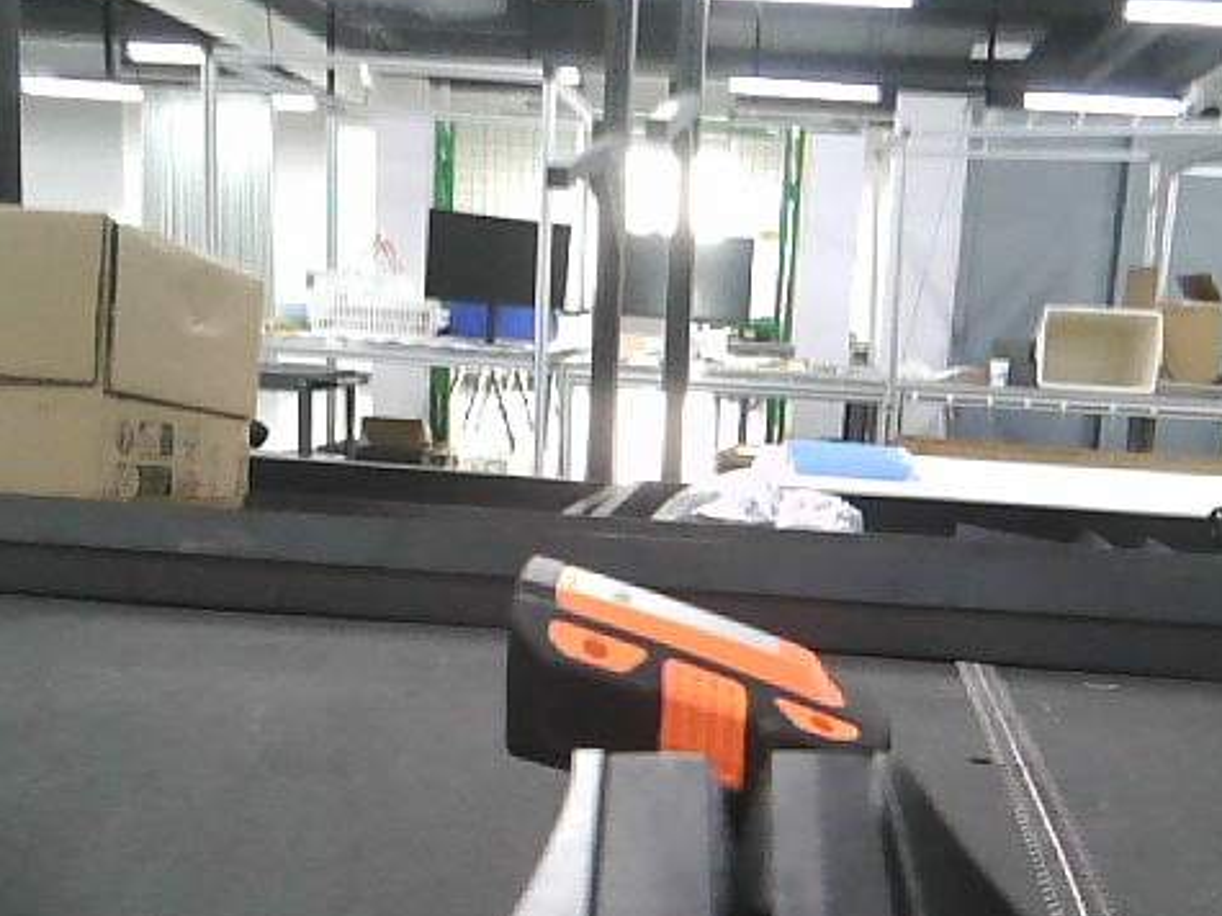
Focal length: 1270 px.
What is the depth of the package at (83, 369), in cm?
96.6
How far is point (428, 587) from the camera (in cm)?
94.5
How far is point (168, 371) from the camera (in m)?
1.064
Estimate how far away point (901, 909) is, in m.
0.094
